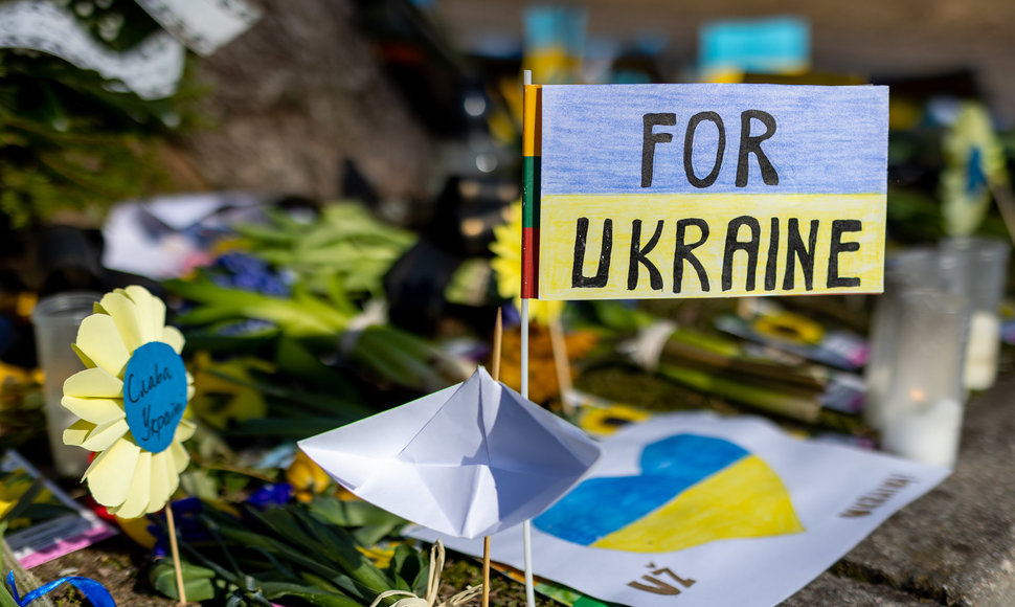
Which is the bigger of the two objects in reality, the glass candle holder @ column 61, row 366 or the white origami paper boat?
The white origami paper boat.
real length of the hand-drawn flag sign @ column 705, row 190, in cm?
18.6 centimeters.
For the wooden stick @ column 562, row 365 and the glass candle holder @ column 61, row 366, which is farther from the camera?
The wooden stick.
